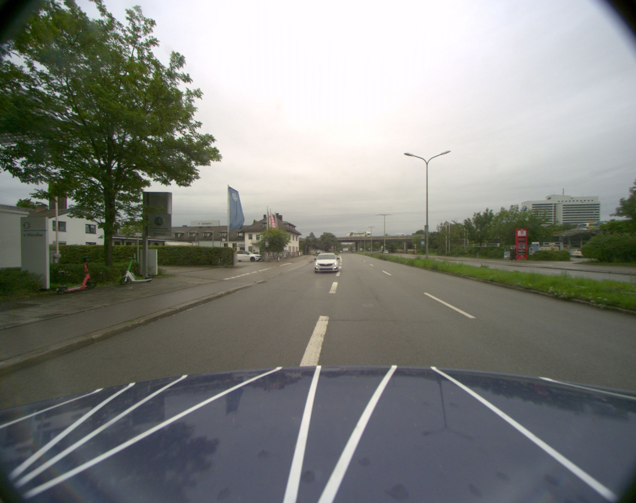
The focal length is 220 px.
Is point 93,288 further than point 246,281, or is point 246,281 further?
point 246,281

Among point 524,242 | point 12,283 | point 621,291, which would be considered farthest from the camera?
point 524,242

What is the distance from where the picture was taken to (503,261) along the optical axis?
28.8 meters

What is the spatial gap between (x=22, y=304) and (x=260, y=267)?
15.3 m

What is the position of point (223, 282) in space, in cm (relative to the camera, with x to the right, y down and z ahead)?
(-522, 157, 1216)

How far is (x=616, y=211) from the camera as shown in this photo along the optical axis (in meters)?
19.5

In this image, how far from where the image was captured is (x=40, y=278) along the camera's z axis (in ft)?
25.0

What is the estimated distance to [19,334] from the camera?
4.56 m

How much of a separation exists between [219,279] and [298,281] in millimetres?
4815

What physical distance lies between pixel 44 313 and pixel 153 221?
23.7ft

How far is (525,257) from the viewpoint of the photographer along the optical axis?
31.7 metres

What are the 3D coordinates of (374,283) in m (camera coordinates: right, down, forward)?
(2.71, 1.43, 10.96)

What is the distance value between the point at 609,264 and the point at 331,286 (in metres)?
27.3

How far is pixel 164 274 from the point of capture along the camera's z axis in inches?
504

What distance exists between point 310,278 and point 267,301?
6.63 metres

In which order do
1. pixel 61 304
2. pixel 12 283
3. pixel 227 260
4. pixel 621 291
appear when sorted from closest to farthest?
pixel 621 291 → pixel 61 304 → pixel 12 283 → pixel 227 260

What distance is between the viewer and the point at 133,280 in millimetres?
9797

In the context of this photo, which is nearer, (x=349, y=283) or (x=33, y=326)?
(x=33, y=326)

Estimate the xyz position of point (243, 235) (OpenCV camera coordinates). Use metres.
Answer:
(-20.51, -4.94, 60.26)

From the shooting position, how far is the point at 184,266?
19619mm

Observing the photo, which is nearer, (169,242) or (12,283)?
(12,283)

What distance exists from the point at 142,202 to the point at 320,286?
10.6 metres

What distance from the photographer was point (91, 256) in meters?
20.6
